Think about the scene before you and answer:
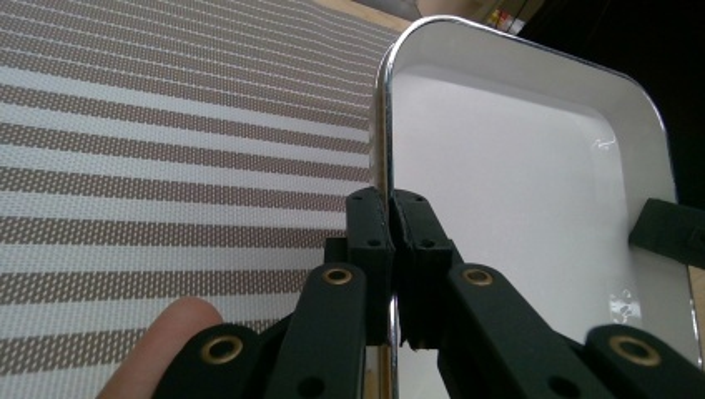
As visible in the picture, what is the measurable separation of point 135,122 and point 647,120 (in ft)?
0.851

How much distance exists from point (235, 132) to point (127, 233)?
0.266 feet

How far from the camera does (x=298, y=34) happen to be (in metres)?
0.286

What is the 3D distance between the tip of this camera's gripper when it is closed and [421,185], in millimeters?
34

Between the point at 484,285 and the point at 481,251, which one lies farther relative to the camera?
the point at 481,251

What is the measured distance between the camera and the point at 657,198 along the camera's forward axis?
16.6 centimetres

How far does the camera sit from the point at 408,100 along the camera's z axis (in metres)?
0.158

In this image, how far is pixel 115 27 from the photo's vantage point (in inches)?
8.26

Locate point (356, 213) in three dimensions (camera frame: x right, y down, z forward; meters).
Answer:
(0.001, 0.003, 0.091)

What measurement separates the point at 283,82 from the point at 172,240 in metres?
0.137

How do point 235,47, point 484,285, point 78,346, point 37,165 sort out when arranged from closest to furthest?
point 484,285
point 78,346
point 37,165
point 235,47

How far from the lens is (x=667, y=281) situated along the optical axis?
0.163 meters

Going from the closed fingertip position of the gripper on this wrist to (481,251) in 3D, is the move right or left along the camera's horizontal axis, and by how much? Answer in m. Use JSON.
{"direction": "right", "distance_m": 0.041}

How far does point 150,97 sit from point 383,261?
17.9 centimetres

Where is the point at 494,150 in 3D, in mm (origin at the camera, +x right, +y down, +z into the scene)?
(66, -23, 168)

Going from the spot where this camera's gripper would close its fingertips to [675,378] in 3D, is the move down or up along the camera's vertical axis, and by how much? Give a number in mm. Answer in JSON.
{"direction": "down", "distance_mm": 18}

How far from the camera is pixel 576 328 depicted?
14.6 centimetres

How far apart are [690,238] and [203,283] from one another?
0.204m

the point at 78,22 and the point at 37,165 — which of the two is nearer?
the point at 37,165

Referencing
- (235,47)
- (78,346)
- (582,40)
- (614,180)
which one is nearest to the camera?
(78,346)

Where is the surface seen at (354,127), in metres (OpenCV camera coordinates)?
(0.002, -0.051, 0.254)

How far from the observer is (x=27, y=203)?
143 mm

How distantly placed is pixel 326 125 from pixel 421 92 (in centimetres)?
9.3

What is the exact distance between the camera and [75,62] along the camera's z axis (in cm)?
18.6

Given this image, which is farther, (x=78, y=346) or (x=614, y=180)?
(x=614, y=180)

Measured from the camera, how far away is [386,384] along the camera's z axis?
0.262 feet

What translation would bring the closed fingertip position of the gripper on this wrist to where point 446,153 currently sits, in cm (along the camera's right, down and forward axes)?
(3.1, -2.7, 4.3)
